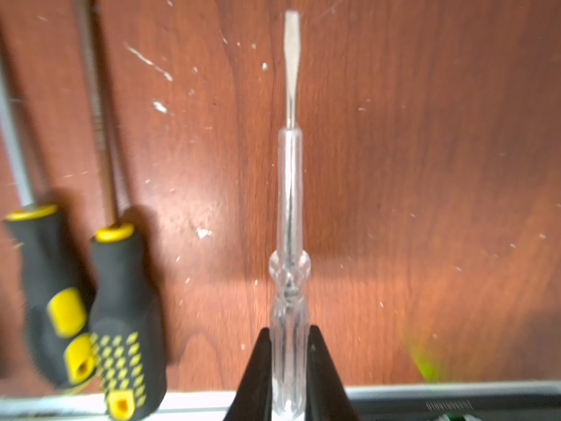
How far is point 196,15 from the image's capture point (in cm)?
9.1

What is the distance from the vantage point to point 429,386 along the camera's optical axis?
0.165m

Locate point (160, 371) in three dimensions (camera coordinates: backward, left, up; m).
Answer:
(-0.127, 0.062, -0.077)

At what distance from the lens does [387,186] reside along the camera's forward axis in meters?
0.115

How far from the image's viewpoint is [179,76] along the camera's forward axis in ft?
0.319

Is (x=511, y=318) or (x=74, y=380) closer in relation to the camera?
(x=74, y=380)

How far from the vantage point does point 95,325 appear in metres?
0.110

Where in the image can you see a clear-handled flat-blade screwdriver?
(289, 204)

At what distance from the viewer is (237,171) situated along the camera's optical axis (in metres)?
0.110

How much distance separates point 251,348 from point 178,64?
14.2 centimetres

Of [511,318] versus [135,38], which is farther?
[511,318]

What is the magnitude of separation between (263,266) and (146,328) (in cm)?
6.0

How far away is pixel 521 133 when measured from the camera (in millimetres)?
109

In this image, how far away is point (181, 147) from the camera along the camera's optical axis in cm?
10.6

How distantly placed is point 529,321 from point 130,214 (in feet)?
0.809

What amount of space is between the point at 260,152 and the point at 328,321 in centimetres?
10.0

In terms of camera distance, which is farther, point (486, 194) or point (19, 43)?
point (486, 194)

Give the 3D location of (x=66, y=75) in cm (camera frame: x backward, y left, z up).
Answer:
(-9.6, 8.3, 4.9)
